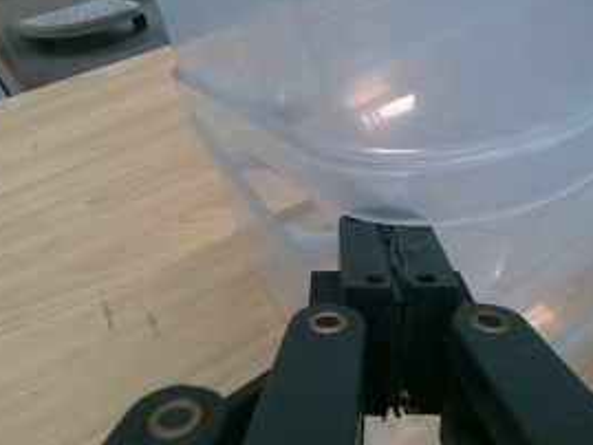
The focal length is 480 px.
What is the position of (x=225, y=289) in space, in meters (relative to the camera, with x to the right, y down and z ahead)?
(-0.040, 0.038, 0.277)

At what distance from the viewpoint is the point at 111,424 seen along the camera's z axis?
23.3 cm

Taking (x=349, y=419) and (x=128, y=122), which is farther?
(x=128, y=122)

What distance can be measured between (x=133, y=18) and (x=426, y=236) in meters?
2.00

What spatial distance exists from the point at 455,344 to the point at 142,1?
216.0cm

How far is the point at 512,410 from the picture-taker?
5.4 centimetres

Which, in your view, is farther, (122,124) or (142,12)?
(142,12)

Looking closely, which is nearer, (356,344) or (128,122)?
(356,344)

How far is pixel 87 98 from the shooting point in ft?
1.41

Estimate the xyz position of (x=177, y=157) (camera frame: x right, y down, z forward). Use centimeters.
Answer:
(-8.8, -4.9, 36.3)

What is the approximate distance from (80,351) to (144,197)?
0.378 ft

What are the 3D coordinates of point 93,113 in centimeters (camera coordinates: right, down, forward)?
(-17.0, -9.2, 41.3)

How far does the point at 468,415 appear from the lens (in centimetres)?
7.1

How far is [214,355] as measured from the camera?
25.0 centimetres

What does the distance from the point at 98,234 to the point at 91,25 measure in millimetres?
1662

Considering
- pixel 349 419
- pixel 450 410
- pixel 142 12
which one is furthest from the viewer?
pixel 142 12

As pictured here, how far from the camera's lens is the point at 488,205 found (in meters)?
0.12

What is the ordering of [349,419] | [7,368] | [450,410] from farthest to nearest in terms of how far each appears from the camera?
[7,368] → [450,410] → [349,419]

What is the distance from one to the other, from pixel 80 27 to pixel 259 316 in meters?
1.76

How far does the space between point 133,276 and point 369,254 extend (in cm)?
23.0

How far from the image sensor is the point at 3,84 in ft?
4.20

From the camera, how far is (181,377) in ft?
0.80

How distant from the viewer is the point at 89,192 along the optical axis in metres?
0.35
